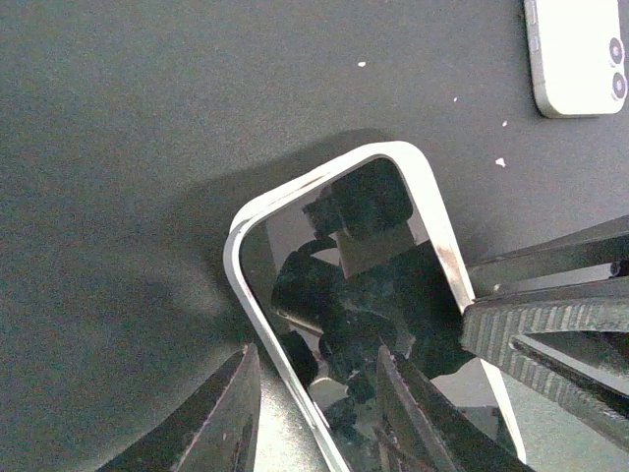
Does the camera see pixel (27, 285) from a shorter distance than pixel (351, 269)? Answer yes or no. Yes
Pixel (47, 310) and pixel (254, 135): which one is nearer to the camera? pixel (47, 310)
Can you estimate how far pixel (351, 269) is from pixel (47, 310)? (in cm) 8.0
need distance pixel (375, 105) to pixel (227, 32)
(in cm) 5.5
